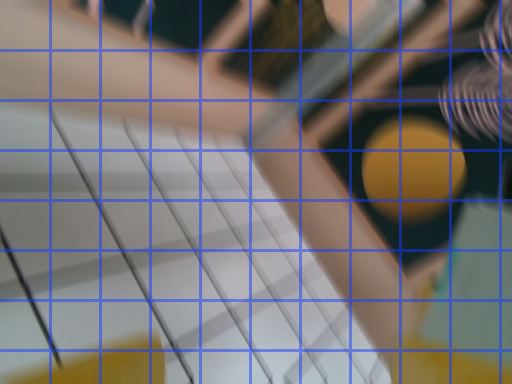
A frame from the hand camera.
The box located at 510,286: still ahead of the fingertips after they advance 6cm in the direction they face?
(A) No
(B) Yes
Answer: A
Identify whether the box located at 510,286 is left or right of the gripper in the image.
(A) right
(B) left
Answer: A
